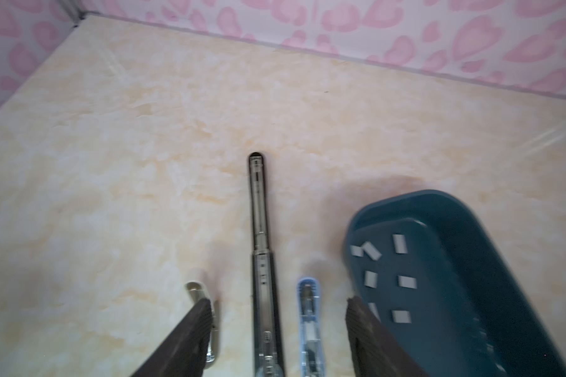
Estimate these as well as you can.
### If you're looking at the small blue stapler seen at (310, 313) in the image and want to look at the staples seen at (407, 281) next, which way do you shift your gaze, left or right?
right

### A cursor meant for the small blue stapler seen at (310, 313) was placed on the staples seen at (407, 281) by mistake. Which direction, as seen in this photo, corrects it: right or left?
left

